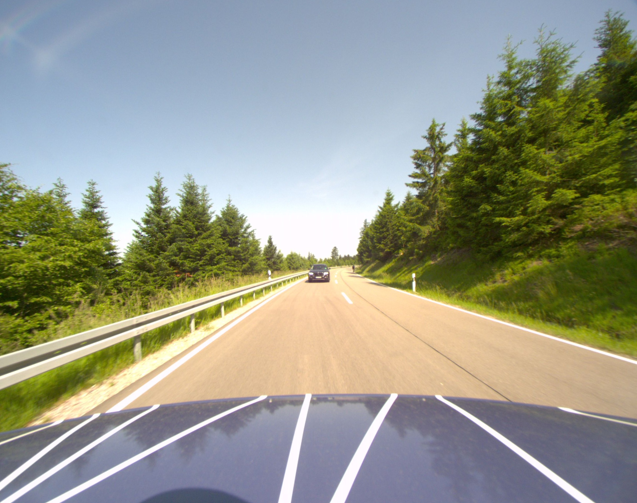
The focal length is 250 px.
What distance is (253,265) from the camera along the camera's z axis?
979 inches

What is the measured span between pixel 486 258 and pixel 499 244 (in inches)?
51.8

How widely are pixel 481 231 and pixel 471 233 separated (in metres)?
0.53

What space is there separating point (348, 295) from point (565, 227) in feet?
30.6

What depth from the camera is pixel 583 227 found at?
9.69 meters

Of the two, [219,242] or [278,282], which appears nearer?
[278,282]

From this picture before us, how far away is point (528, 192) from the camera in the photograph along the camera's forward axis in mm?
11561

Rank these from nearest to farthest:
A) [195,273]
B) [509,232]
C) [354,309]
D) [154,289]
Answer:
[354,309] → [509,232] → [154,289] → [195,273]

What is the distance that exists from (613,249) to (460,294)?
5.53m

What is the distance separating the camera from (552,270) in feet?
31.3

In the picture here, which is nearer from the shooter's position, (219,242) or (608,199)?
(608,199)

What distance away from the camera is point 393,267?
31.7 m

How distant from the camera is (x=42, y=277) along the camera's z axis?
730cm

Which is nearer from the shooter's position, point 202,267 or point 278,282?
point 278,282

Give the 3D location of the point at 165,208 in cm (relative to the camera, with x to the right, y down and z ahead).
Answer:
(-1252, -346, 2043)

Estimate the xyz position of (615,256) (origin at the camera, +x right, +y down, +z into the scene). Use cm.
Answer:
(903, 17, 811)

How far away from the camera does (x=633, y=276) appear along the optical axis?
23.7 ft

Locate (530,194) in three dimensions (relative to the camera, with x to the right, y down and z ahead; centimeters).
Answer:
(881, -231, 1113)

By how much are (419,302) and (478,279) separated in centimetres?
416

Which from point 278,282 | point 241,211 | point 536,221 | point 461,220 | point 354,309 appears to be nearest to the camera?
point 354,309

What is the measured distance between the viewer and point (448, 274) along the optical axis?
16.4m

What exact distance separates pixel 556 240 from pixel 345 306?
9164 millimetres

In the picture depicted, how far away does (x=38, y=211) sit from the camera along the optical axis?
339 inches
